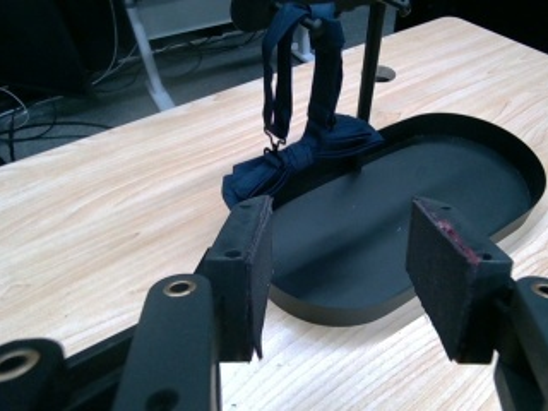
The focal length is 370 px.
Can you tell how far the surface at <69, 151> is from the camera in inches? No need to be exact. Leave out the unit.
17

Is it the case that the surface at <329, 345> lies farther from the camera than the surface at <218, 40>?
No.

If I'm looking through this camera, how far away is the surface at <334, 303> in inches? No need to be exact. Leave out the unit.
11

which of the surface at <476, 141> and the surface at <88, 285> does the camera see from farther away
surface at <476, 141>

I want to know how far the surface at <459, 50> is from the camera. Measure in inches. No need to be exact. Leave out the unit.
22

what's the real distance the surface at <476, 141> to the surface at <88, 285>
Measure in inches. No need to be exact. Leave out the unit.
16

